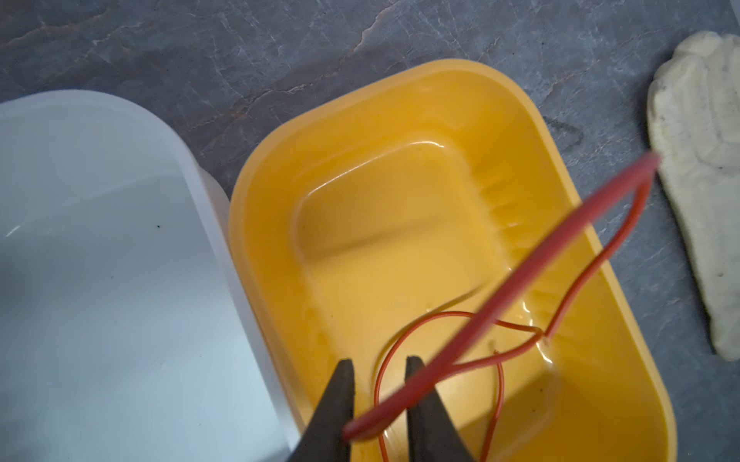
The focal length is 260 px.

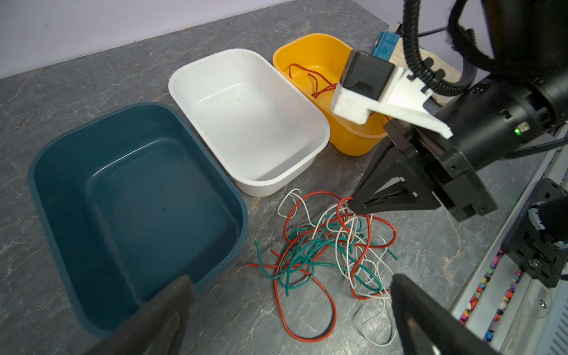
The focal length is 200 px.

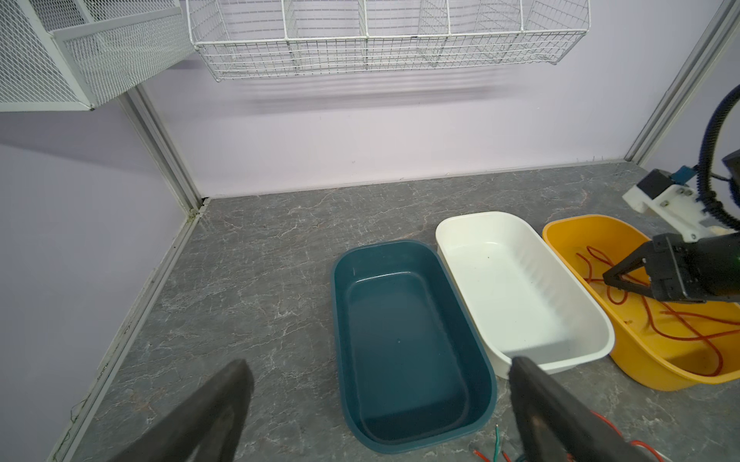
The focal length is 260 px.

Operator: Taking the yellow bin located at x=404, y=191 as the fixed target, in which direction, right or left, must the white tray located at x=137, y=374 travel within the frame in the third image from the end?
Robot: Right.
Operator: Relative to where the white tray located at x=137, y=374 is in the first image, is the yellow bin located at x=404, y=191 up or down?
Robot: Up.
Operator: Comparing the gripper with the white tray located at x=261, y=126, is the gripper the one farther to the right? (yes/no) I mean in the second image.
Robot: Yes.
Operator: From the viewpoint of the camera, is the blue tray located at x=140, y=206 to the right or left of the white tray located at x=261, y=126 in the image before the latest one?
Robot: Left.
